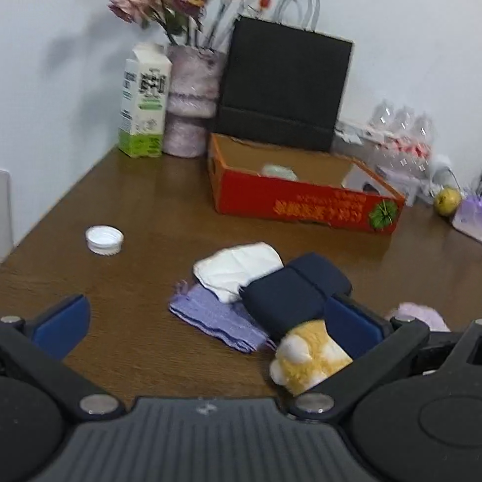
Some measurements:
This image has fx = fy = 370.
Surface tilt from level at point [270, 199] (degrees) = 87
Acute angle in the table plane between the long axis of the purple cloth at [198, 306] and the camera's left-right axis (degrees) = 26
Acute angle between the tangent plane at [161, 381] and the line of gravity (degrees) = 90
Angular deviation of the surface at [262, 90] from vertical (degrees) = 3
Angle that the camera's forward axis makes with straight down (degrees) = 62
